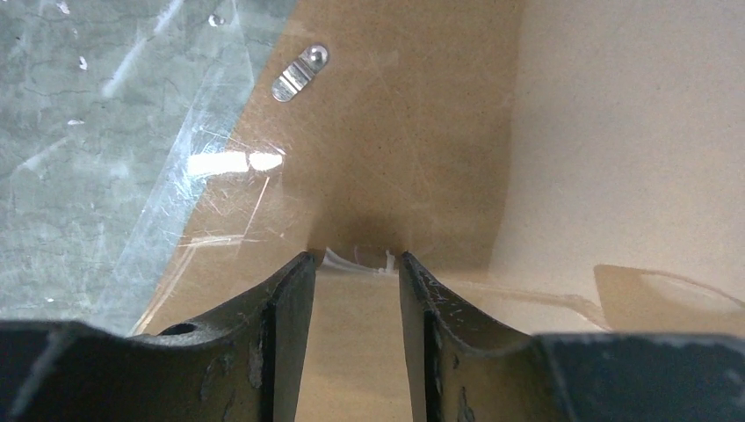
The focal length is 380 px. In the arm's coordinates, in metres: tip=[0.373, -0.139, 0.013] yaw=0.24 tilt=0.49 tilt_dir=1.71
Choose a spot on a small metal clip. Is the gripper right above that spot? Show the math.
Small metal clip: pixel (311, 61)
Where the gripper would land: (355, 252)
Error right in the picture: about -0.014 m
Error up in the picture: about 0.071 m
Picture right, in the arm's axes = (cos(yaw), sin(yaw)) = (cos(0.24), sin(0.24)) = (0.971, 0.238)
Picture up, in the arm's axes = (-sin(yaw), cos(yaw)) = (-0.238, 0.971)
Move = error right * picture right + error up * picture up = -0.014 * (0.971, 0.238) + 0.071 * (-0.238, 0.971) = (-0.030, 0.066) m
New position = tip + move = (0.373, -0.139) + (-0.030, 0.066) = (0.343, -0.073) m
Length of the move = sqrt((-0.030)^2 + 0.066^2) = 0.072 m
Lined up (within 0.02 m)? 0.072 >= 0.02, so no
